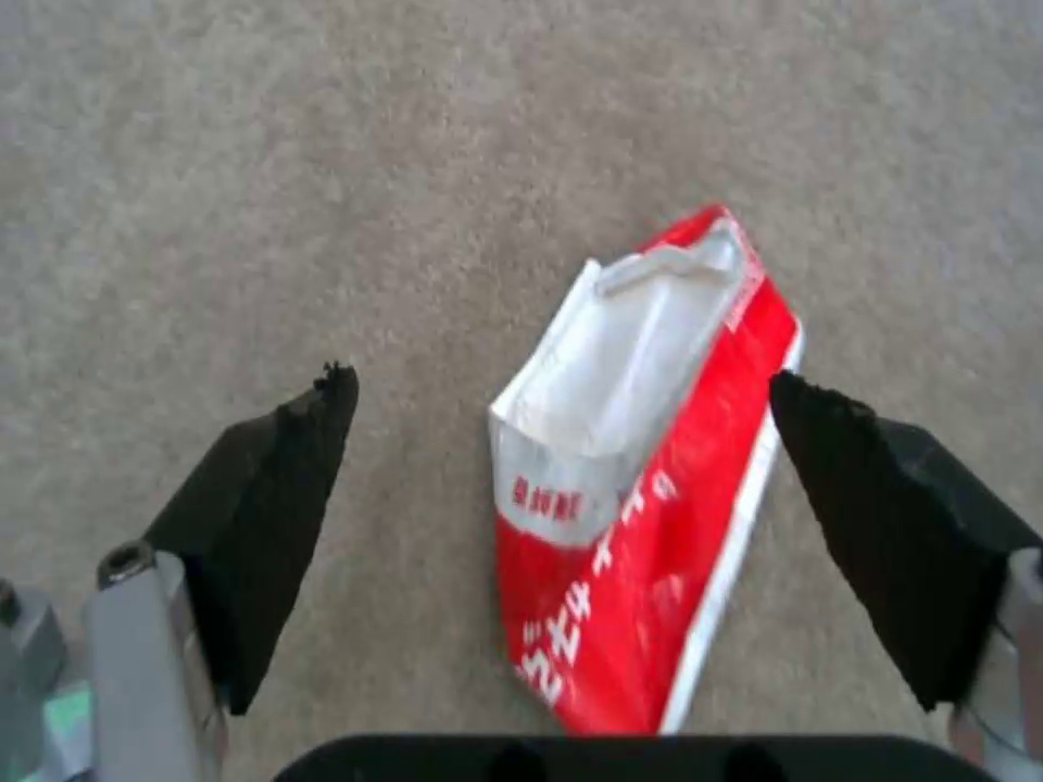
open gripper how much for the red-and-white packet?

102 mm

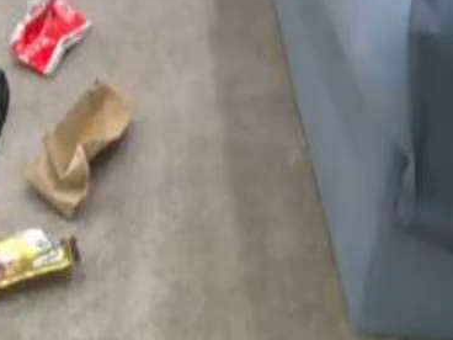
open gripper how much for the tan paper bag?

66 mm

